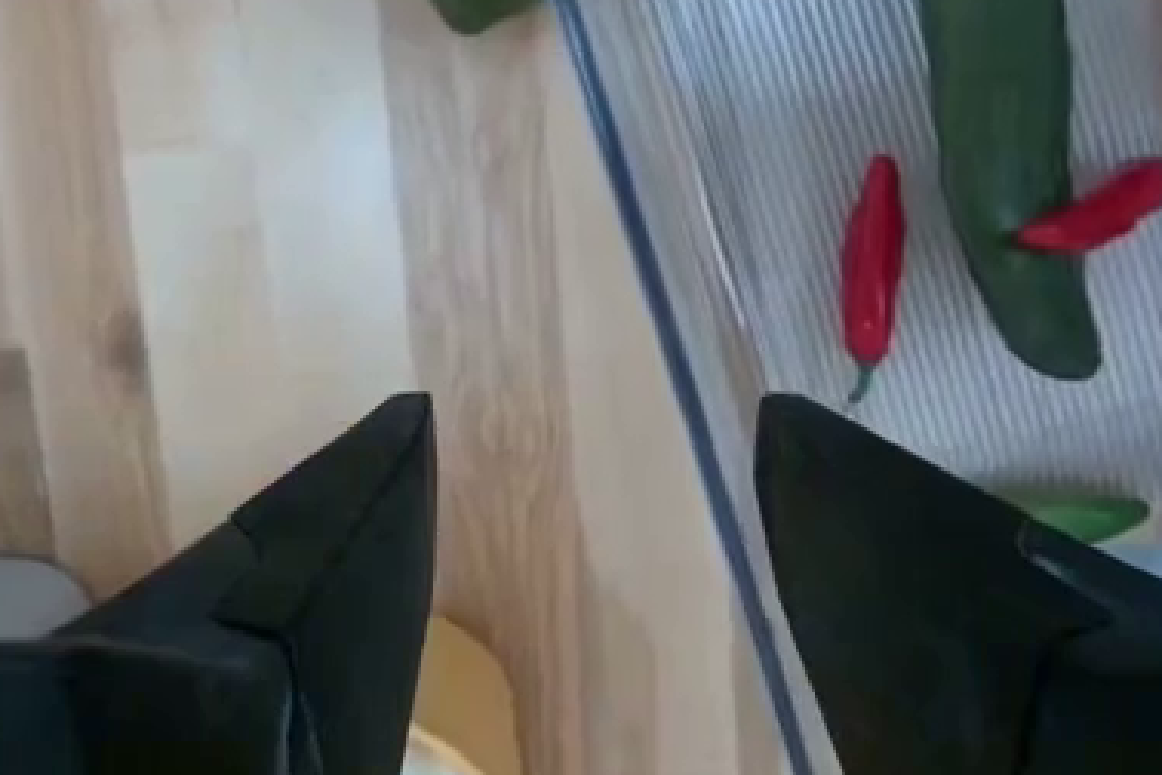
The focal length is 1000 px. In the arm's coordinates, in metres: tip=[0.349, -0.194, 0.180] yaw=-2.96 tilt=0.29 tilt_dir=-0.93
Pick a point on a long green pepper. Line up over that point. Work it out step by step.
Long green pepper: at (1000, 59)
Spot straight below the gripper: (626, 281)
Error right in the image ≈ 0.090 m
Error up in the image ≈ 0.058 m
Image right, in the arm's axes = (cos(yaw), sin(yaw)) = (cos(-2.96), sin(-2.96)) = (-0.984, -0.181)
Image up, in the arm's axes = (-sin(yaw), cos(yaw)) = (0.181, -0.984)
Move = error right × image right + error up × image up = 0.090 × (-0.984, -0.181) + 0.058 × (0.181, -0.984) = (-0.078, -0.073) m
Goal = tip + move = (0.349, -0.194) + (-0.078, -0.073) = (0.271, -0.267) m
Distance to move = √((-0.078)² + (-0.073)²) = 0.107 m
Lined up before the move (within 0.02 m)? 0.107 ≥ 0.02, so no
